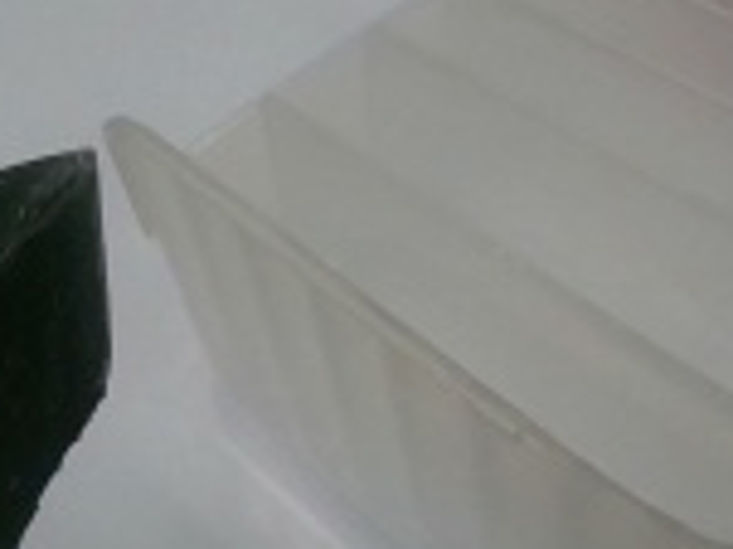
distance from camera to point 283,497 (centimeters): 21.9
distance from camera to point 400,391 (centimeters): 14.9
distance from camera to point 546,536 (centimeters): 14.7
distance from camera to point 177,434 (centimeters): 23.0
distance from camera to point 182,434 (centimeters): 23.0
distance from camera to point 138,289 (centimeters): 25.7
